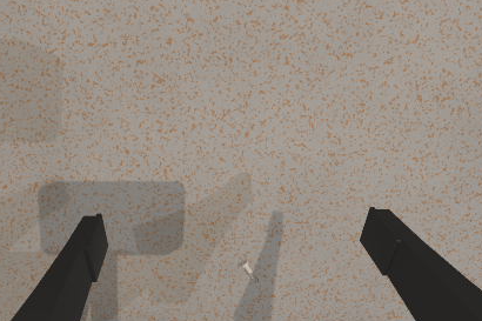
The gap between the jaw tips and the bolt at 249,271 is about nine centimetres.
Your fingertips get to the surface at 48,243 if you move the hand ten centimetres to the left, six centimetres down and six centimetres forward.
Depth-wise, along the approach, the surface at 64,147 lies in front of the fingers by eight centimetres.
